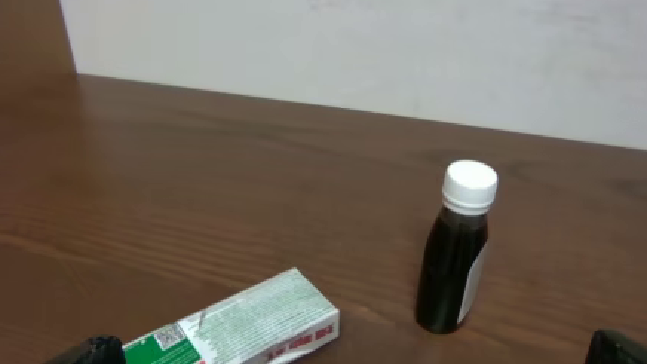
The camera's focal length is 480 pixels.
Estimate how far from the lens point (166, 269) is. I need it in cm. Approximately 36.3 cm.
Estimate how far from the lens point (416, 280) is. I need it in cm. Approximately 35.8 cm.
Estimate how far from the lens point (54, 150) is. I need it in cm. Approximately 52.0 cm.
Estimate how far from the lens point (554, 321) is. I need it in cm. Approximately 32.5 cm.
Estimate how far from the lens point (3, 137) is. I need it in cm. Approximately 54.5 cm.
